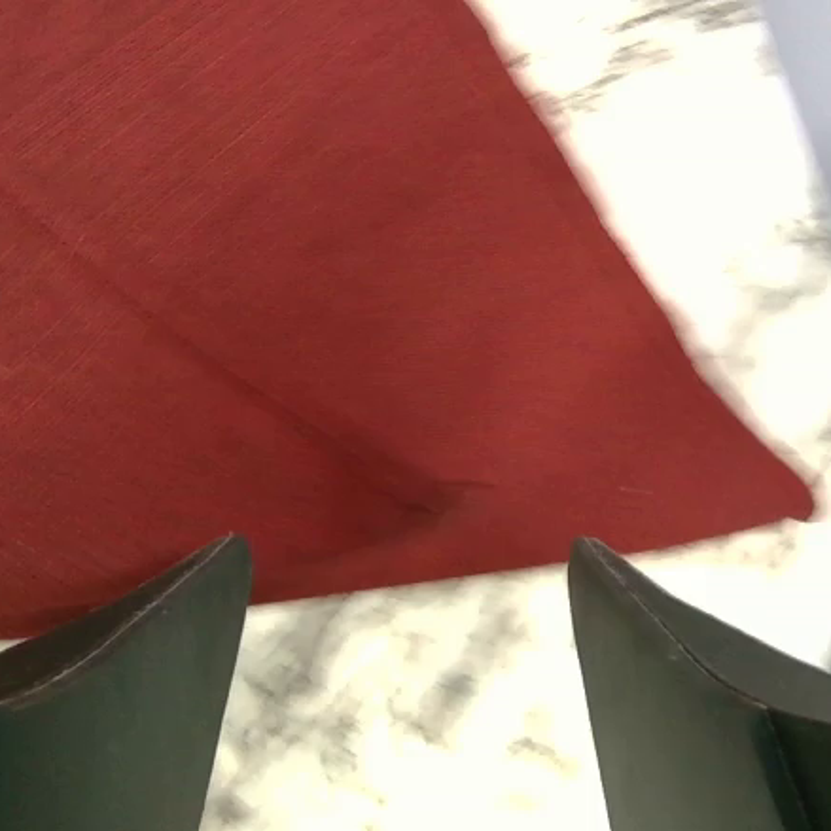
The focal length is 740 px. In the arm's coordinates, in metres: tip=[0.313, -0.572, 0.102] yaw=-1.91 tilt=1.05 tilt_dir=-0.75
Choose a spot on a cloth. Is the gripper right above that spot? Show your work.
Cloth: pixel (192, 269)
Where the gripper would land: (282, 541)
Gap right in the picture ≈ -0.027 m
Gap up in the picture ≈ 0.069 m
Picture right, in the arm's axes = (cos(yaw), sin(yaw)) = (cos(-1.91), sin(-1.91)) = (-0.333, -0.943)
Picture up, in the arm's axes = (-sin(yaw), cos(yaw)) = (0.943, -0.333)
Move = gap right × picture right + gap up × picture up = -0.027 × (-0.333, -0.943) + 0.069 × (0.943, -0.333) = (0.074, 0.002) m
New position = tip + move = (0.313, -0.572) + (0.074, 0.002) = (0.387, -0.570) m
Distance to move = √(0.074² + 0.002²) = 0.074 m
Lined up (within 0.02 m)? 0.074 ≥ 0.02, so no
